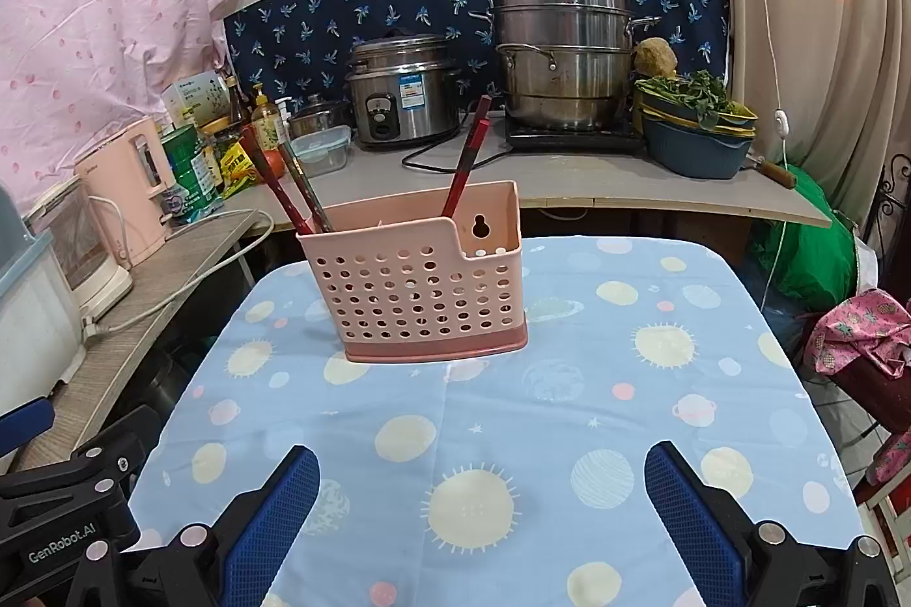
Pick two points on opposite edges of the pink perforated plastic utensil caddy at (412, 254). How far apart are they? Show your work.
True span ≈ 15.7 cm
Edges: (404, 193), (426, 360)
Span in pixels = √((426 - 404)² + (360 - 193)²) = 168 px
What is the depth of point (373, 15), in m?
0.797
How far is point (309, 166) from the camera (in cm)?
73.1
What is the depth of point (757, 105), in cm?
74.7
